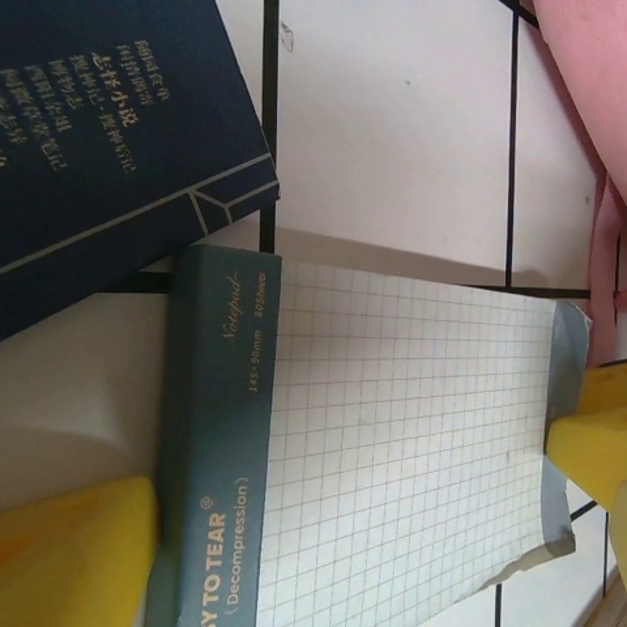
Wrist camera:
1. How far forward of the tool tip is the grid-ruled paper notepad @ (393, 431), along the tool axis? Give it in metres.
0.036
